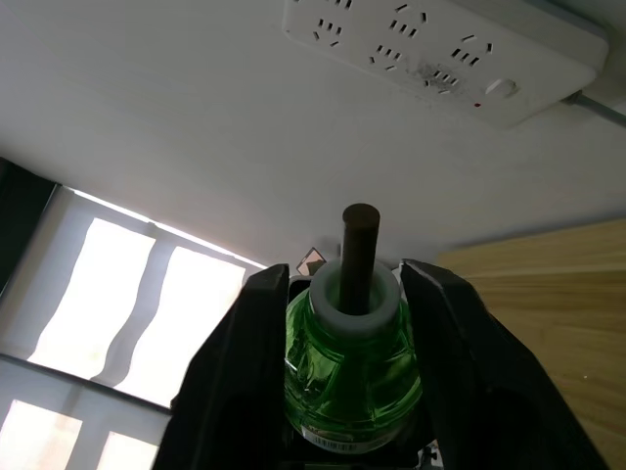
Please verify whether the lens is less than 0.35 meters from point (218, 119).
no

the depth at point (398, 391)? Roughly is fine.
0.09 meters

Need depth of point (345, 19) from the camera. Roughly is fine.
0.22 meters

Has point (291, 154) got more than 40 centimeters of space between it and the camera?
yes

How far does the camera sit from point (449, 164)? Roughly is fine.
0.40 meters

